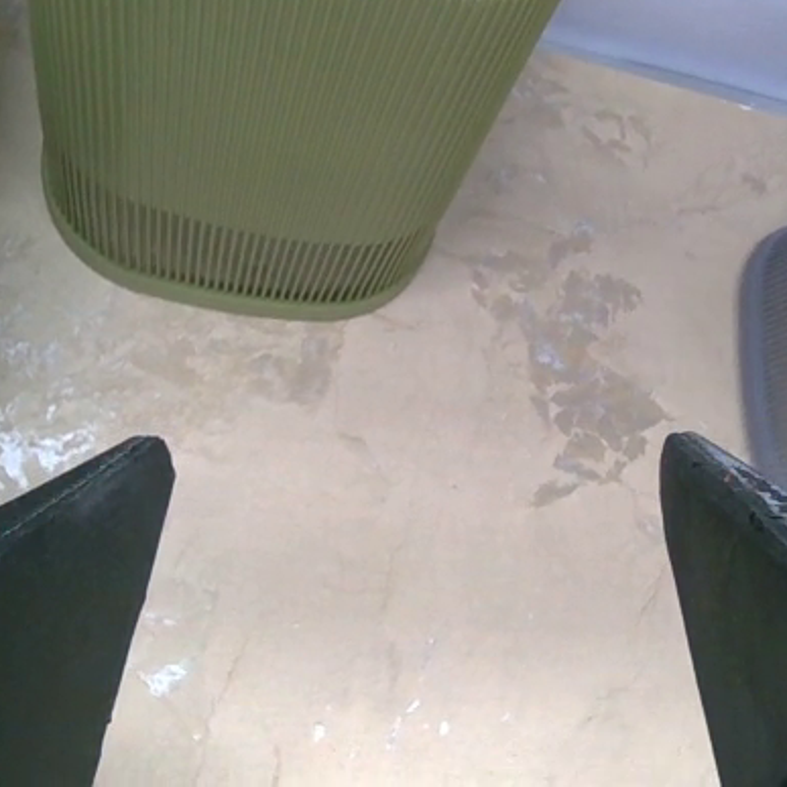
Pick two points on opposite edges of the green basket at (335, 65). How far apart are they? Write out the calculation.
Physical size ≈ 19.9 cm
Edges: (37, 65), (523, 65)
Size in pixels = 523 − 37 = 486 px
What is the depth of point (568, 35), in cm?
66.9
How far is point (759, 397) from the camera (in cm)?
60.9
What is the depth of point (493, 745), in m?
0.506
